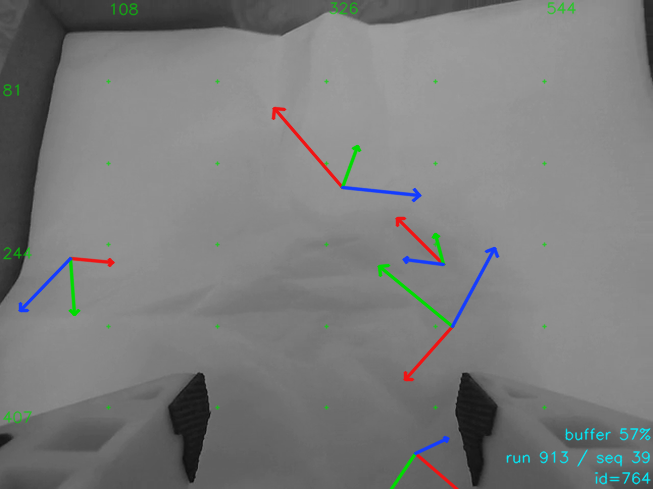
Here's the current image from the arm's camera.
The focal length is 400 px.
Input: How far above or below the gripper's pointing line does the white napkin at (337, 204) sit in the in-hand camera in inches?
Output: Nudge it 1.2 inches up.
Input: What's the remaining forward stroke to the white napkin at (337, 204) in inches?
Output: Something like 1.7 inches.
